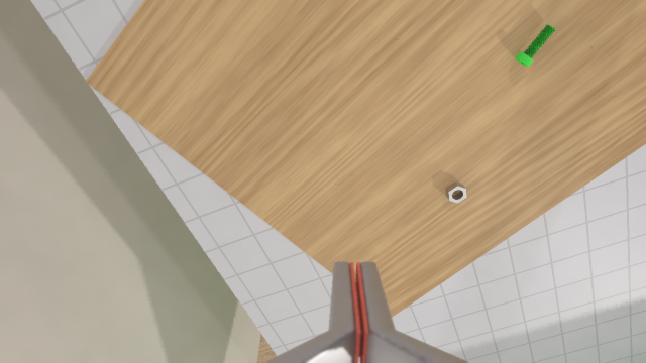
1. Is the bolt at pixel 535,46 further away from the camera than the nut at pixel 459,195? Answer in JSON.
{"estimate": false}
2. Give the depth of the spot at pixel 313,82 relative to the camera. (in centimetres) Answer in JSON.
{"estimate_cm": 29.9}
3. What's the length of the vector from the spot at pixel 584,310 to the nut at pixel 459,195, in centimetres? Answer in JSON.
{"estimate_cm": 23.4}
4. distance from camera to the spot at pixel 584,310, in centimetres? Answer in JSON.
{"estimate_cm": 42.8}
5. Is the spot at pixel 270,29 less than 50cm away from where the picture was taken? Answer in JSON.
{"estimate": true}
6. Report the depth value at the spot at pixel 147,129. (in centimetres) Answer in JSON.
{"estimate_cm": 31.4}
